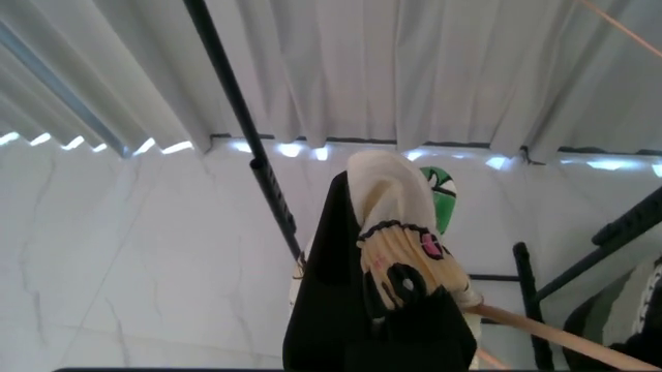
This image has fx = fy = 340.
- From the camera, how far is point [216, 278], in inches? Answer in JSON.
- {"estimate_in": 49.0}
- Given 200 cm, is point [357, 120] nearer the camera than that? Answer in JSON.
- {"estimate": true}
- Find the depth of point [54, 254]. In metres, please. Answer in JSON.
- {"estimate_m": 1.359}
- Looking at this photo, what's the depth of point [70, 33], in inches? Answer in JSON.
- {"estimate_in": 43.6}
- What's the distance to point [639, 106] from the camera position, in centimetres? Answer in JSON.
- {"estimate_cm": 118.2}
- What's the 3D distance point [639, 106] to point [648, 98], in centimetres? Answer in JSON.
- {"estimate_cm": 3.4}
